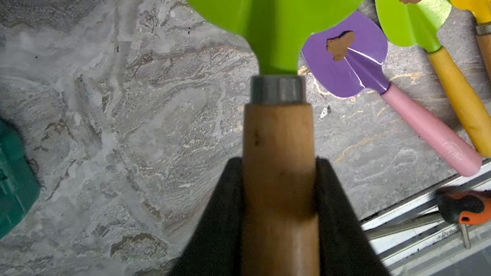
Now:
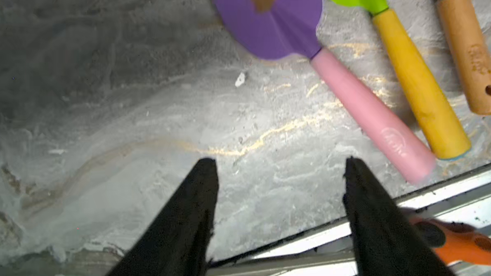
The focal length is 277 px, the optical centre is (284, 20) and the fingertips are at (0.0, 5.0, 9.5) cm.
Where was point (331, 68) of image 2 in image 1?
[400, 100]
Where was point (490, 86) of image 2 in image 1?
out of view
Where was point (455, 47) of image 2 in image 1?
out of view
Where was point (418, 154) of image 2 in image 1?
[470, 157]
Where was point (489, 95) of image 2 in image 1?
out of view
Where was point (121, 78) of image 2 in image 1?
[229, 124]
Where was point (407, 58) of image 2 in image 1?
[458, 88]
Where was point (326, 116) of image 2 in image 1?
[392, 130]
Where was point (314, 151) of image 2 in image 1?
[383, 156]
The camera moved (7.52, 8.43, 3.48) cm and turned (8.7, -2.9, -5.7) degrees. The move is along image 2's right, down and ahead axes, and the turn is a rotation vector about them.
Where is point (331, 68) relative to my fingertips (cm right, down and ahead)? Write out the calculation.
Match in image 1: (400, 100)
Lens distortion: small
Corrected for the turn = (400, 100) rotated by (-8.7, 2.9, 5.7) degrees = (413, 164)
Parallax in y = 164 − 68 = 96 px
Pixels from centre = 164 − 20 = 144 px
Depth = (focal length × move down − pixels from centre × move ahead) / parallax = (277 × 8.43 − 144 × 3.48) / 96 = (2335.11 − 501.12) / 96 = 1833.99 / 96 = 19.1 cm
Right of the camera ≈ 3.3 cm
Down from the camera ≈ 3.1 cm
Offset = (right, down, depth) − fingertips = (3.3, 3.1, 19.1) − (0.0, 5.0, 9.5) = (3.3, -1.9, 9.6) cm
Would closing now pinch that exact spot? no
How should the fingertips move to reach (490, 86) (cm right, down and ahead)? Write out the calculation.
Match in image 1: out of view, so can't triangulate
Depth by eye ≈ 19.0 cm
Right of the camera ≈ 14.2 cm
Down from the camera ≈ 4.2 cm
Offset = (right, down, depth) − fingertips = (14.2, 4.2, 19.0) − (0.0, 5.0, 9.5) = (14.2, -0.8, 9.5) cm
Would closing now pinch that exact spot? no
